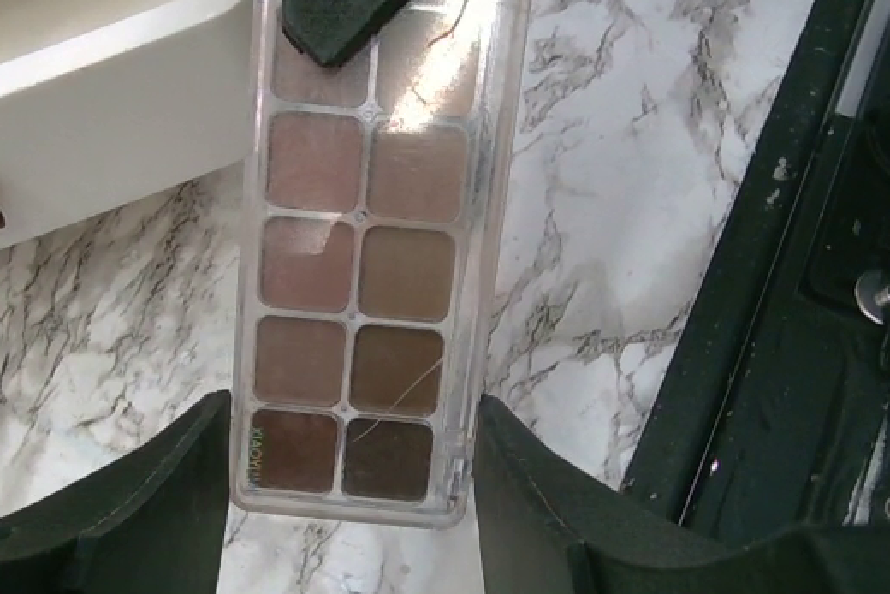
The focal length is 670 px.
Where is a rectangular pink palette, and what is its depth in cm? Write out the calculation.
Position in the image: (375, 180)
Opposite edges: (246, 200), (500, 219)
Apparent size = √((500 − 246)² + (219 − 200)²) = 255 px
Physical size ≈ 5.3 cm
Depth = focal length × physical size / apparent size = 670 × 5.3 / 255 = 13.9 cm
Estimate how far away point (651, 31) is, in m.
0.39
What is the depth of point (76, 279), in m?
0.36
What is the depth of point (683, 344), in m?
0.32
